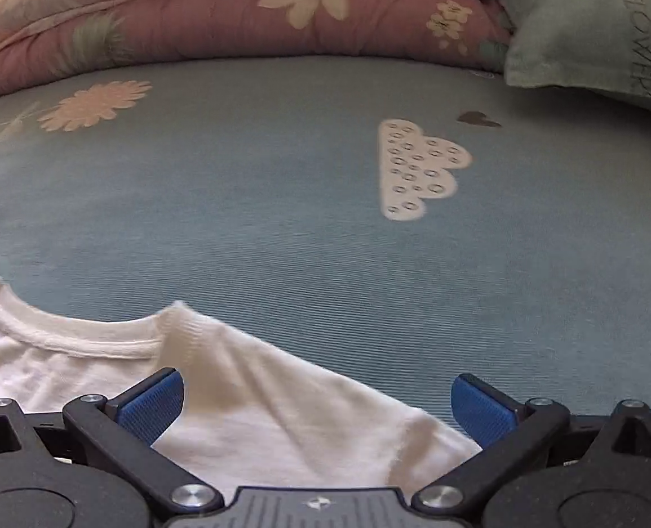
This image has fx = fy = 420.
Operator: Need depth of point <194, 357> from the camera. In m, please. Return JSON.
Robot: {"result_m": 0.173}
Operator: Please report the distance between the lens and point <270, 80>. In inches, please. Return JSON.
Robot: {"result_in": 17.2}
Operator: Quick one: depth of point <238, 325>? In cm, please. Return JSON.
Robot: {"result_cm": 19.8}
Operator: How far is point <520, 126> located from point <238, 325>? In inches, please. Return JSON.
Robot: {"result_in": 12.3}
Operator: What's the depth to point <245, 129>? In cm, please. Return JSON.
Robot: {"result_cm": 34.5}
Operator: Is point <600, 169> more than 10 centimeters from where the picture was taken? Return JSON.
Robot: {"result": true}
